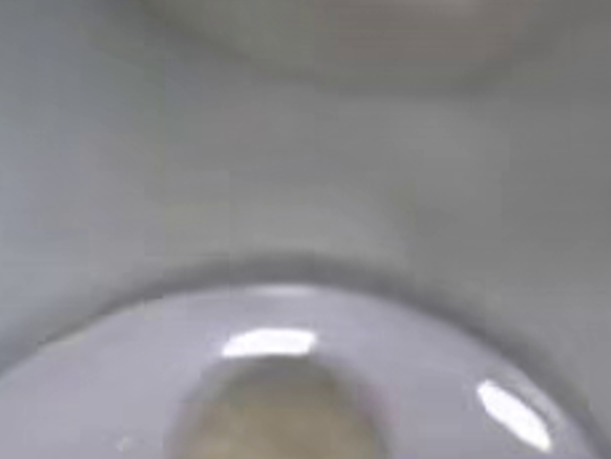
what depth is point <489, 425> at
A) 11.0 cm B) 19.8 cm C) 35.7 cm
C) 35.7 cm
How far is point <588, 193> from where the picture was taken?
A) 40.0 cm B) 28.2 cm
A) 40.0 cm
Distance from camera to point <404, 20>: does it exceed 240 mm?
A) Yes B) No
A) Yes
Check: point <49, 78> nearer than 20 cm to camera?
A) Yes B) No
B) No
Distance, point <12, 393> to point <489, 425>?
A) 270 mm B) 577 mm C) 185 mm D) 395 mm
C) 185 mm
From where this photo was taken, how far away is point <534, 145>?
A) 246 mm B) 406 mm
B) 406 mm
